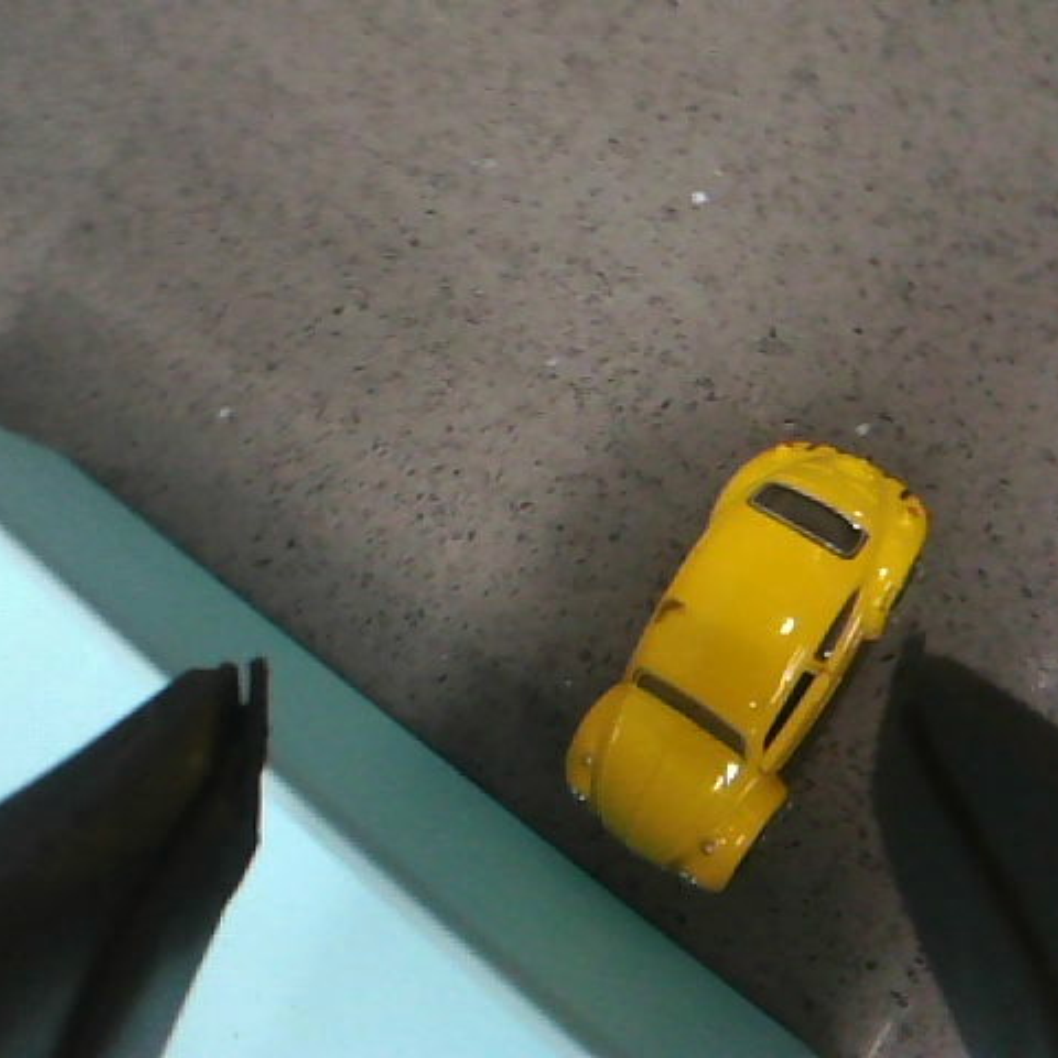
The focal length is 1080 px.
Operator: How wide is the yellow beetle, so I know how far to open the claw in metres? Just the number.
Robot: 0.043
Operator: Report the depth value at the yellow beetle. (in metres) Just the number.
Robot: 0.233
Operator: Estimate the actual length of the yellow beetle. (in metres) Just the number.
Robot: 0.103
